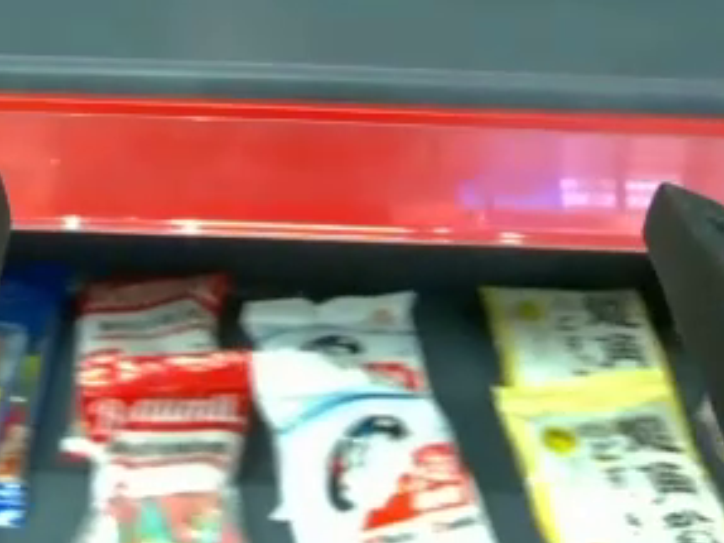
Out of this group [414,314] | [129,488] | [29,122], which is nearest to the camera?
[29,122]

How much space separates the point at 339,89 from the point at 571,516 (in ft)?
1.239

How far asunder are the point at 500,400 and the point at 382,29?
378 mm

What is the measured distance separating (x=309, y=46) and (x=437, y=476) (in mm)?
325

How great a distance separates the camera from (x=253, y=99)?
0.683ft

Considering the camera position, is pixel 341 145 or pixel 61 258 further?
pixel 61 258

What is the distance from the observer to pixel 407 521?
475 mm

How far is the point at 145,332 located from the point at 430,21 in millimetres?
387

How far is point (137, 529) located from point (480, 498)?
0.688 ft

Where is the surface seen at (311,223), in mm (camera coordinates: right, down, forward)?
(-14, -12, 215)

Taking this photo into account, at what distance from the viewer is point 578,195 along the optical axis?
0.217 m

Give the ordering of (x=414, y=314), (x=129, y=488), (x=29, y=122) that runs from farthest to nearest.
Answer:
(x=414, y=314)
(x=129, y=488)
(x=29, y=122)

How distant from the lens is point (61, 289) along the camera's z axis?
1.923 ft

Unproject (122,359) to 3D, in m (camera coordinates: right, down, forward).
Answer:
(-0.159, 0.059, 0.536)

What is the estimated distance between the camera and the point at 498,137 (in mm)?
211

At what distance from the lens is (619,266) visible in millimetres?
643

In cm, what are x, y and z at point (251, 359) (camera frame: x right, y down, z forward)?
(-7.3, 5.8, 53.2)

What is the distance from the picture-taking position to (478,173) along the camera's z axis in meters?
0.214

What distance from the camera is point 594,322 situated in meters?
0.606

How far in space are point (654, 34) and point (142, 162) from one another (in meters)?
0.143

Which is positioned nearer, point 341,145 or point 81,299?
point 341,145

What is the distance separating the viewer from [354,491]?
48.5cm

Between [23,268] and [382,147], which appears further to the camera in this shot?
[23,268]
